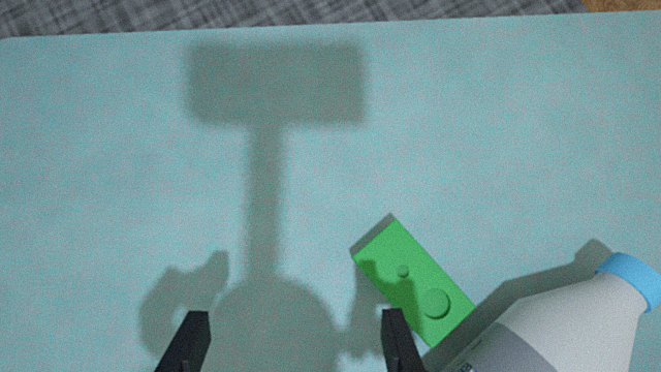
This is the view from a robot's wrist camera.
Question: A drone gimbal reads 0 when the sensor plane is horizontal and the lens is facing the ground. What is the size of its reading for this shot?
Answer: Approx. 11°.

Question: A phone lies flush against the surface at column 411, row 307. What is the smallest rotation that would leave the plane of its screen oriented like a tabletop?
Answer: Approx. 0°.

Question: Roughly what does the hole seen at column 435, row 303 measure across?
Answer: Approx. 1.7 cm.

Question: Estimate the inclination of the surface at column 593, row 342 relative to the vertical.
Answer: Approx. 63°.

